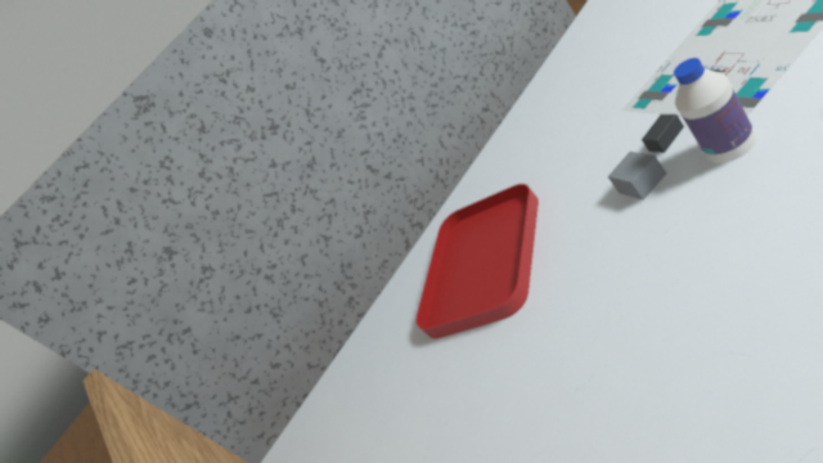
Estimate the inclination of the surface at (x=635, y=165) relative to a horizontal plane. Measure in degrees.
1

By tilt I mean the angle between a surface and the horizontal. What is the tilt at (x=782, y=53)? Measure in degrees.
0

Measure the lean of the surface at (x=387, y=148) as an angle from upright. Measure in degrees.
0

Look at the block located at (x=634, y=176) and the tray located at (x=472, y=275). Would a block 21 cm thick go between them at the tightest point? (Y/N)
N

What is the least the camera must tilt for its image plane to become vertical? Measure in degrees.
27

